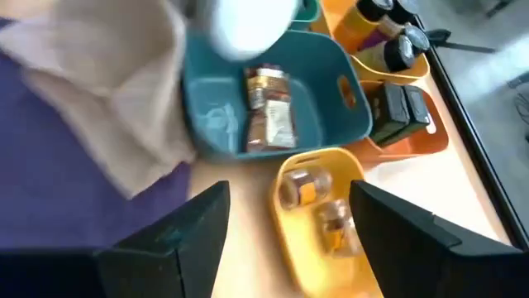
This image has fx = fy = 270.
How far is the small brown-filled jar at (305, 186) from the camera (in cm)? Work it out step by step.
Actual size ≈ 3.8 cm
Edges: (301, 169), (309, 202)
Size in pixels = sqrt((309 - 301)^2 + (202 - 169)^2) = 34 px
Distance from the camera = focal length * actual size / size in pixels = 270 * 3.8 / 34 = 30.2 cm
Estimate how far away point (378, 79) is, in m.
0.37
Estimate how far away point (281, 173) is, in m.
0.28
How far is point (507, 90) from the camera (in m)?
2.50
